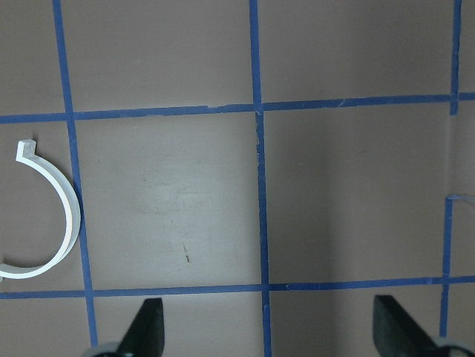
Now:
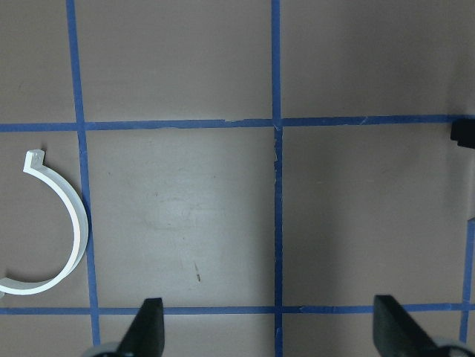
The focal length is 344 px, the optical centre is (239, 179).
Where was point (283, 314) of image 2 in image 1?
[270, 292]
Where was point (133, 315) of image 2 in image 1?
[126, 297]
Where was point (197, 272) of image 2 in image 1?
[186, 254]
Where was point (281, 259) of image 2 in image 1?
[266, 239]
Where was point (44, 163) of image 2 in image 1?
[35, 153]
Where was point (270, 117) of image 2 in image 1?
[251, 102]
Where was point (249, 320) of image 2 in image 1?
[237, 298]
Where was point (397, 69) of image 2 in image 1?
[372, 52]
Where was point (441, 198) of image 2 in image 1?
[418, 176]
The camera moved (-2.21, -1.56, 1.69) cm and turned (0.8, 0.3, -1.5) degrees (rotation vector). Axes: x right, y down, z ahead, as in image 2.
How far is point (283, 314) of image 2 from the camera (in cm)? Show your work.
Same point in image 1: (270, 292)
Lens distortion: small
Without the rotation = (270, 292) rotated by (-0.8, -0.3, 1.5) degrees = (265, 298)
Parallax in x = 265 - 283 = -18 px
Pixels from centre = 265 - 239 = 26 px
Depth = (focal length × move right - pixels from centre × move ahead) / parallax = (344 × (-2.21) - 26 × 1.69) / (-18) = (-760.24 - 43.94) / (-18) = -804.18 / (-18) = 44.7 cm
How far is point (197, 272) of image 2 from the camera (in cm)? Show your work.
Same point in image 1: (186, 254)
Lens distortion: small
Without the rotation = (186, 254) rotated by (-0.8, -0.3, 1.5) degrees = (182, 258)
Parallax in x = 182 - 197 = -15 px
Pixels from centre = 182 - 239 = -57 px
Depth = (focal length × move right - pixels from centre × move ahead) / parallax = (344 × (-2.21) - (-57) × 1.69) / (-15) = (-760.24 - (-96.33)) / (-15) = -663.91 / (-15) = 44.3 cm
